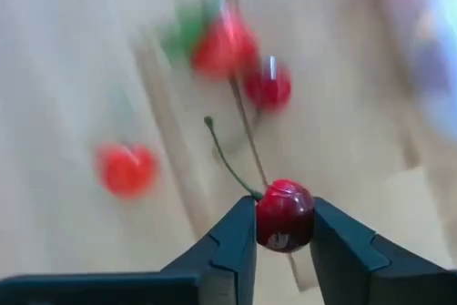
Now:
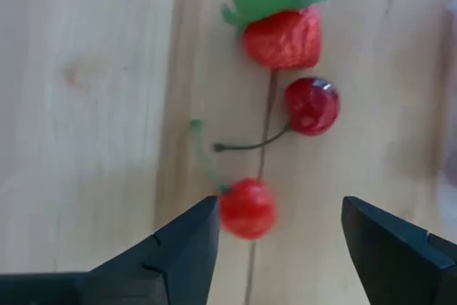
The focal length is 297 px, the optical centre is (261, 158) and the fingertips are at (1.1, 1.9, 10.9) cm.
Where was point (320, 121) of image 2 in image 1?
[279, 92]
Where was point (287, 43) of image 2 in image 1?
[223, 46]
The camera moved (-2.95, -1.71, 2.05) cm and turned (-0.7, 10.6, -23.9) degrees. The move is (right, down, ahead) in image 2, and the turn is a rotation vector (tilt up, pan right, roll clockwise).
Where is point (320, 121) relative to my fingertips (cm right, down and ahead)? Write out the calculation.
Match in image 1: (279, 92)
Lens distortion: small
Without the rotation = (279, 92) rotated by (0.7, -10.6, 23.9) degrees = (252, 90)
Disparity in x = 252 - 320 = -68 px
Pixels from centre = 252 - 261 = -9 px
Depth = (focal length * move right - pixels from centre * move ahead) / disparity = (297 * (-2.95) - (-9) * 2.05) / (-68) = (-876.15 - (-18.45)) / (-68) = -857.7 / (-68) = 12.6 cm
Right of the camera = (x - centre x) * depth / focal length = (320 - 261) * 12.6 / 297 = 2.5 cm
Down from the camera = (y - centre y) * depth / focal length = (121 - 158) * 12.6 / 297 = -1.6 cm
Offset = (right, down, depth) - fingertips = (2.5, -1.6, 12.6) - (1.1, 1.9, 10.9) = (1.4, -3.5, 1.7) cm
Between the fingers? no
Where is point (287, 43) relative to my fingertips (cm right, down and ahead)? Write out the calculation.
Match in image 1: (223, 46)
Lens distortion: small
Without the rotation = (223, 46) rotated by (0.7, -10.6, 23.9) degrees = (219, 21)
Disparity in x = 219 - 287 = -68 px
Pixels from centre = 219 - 261 = -42 px
Depth = (focal length * move right - pixels from centre * move ahead) / disparity = (297 * (-2.95) - (-42) * 2.05) / (-68) = (-876.15 - (-86.1)) / (-68) = -790.05 / (-68) = 11.6 cm
Right of the camera = (x - centre x) * depth / focal length = (287 - 261) * 11.6 / 297 = 1.0 cm
Down from the camera = (y - centre y) * depth / focal length = (43 - 158) * 11.6 / 297 = -4.5 cm
Offset = (right, down, depth) - fingertips = (1.0, -4.5, 11.6) - (1.1, 1.9, 10.9) = (-0.1, -6.4, 0.7) cm
Between the fingers? no
